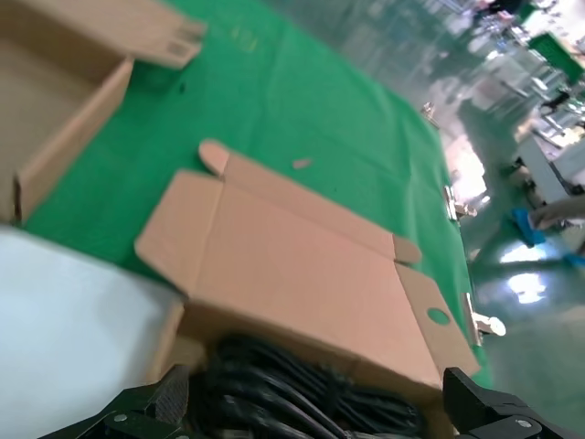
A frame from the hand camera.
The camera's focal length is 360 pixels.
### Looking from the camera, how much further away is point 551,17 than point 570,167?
Around 96.1 inches.

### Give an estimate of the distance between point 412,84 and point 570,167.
Around 59.0 inches.

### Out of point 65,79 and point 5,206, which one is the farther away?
Point 65,79.

